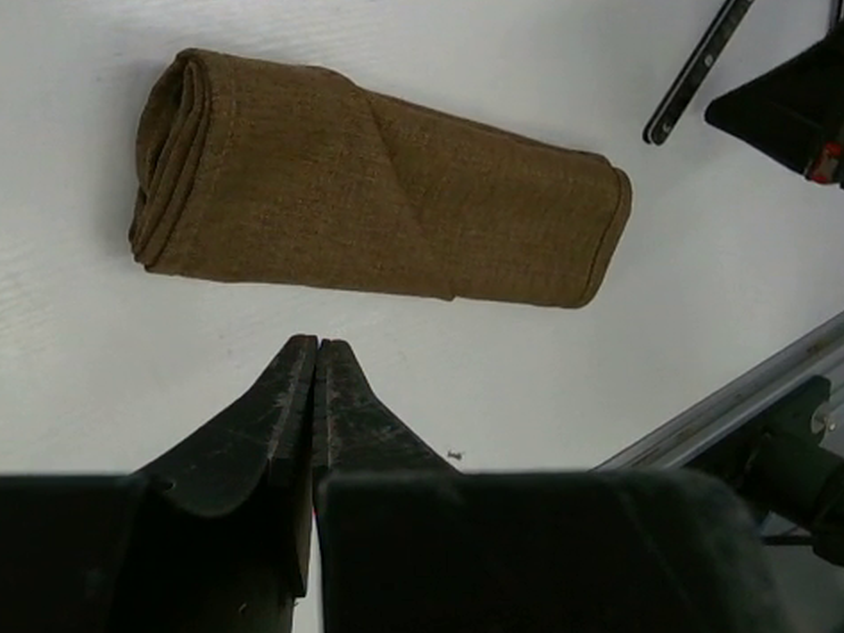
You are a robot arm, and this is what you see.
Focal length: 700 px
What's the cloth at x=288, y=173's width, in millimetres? About 80 mm
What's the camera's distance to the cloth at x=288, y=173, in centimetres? About 26.0 cm
